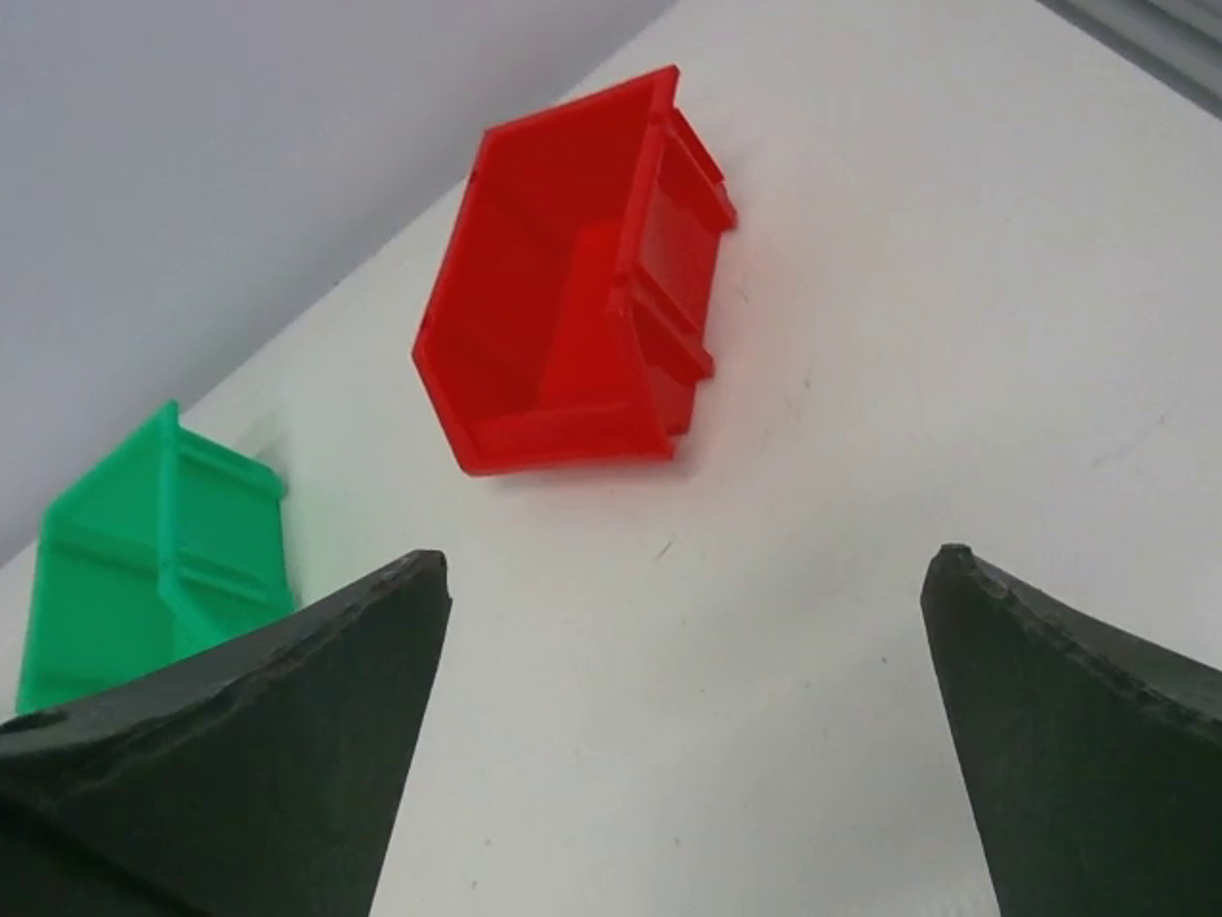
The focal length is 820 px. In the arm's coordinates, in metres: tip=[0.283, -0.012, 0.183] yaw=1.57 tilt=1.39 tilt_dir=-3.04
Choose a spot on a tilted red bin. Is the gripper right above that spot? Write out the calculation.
Tilted red bin: at (579, 277)
Where the gripper would land: (922, 710)
Gap right in the image ≈ -0.157 m
Gap up in the image ≈ 0.250 m
Image right, in the arm's axes = (cos(yaw), sin(yaw)) = (cos(1.57), sin(1.57)) = (0.001, 1.000)
Image up, in the arm's axes = (-sin(yaw), cos(yaw)) = (-1.000, 0.001)
Move = gap right × image right + gap up × image up = -0.157 × (0.001, 1.000) + 0.250 × (-1.000, 0.001) = (-0.250, -0.157) m
Goal = tip + move = (0.283, -0.012) + (-0.250, -0.157) = (0.033, -0.169) m
Length of the move = √((-0.250)² + (-0.157)²) = 0.295 m
Lined up (within 0.02 m)? 0.295 ≥ 0.02, so no
